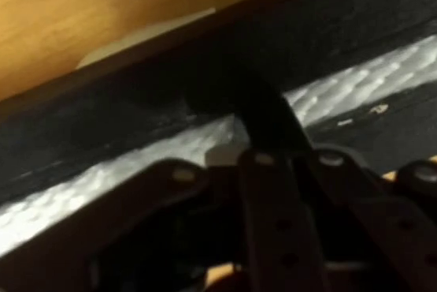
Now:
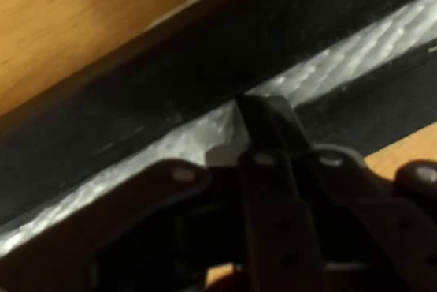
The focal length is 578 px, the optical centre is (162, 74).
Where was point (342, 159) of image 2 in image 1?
on the gripper
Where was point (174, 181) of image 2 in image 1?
on the gripper
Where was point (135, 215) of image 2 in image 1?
on the gripper
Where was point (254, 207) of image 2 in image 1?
on the gripper
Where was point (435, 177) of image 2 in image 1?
on the gripper
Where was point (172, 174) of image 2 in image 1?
on the gripper
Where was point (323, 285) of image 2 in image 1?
on the gripper
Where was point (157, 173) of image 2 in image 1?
on the gripper
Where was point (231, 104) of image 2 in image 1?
moved
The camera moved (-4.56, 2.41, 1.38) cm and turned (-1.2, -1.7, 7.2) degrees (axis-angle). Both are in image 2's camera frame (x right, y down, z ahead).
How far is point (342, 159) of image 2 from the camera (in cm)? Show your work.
Same point in image 1: it moves with the camera, so can't triangulate
Depth by eye ≈ 12.8 cm
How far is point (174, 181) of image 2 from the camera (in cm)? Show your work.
Same point in image 1: it moves with the camera, so can't triangulate
Depth by eye ≈ 11.7 cm
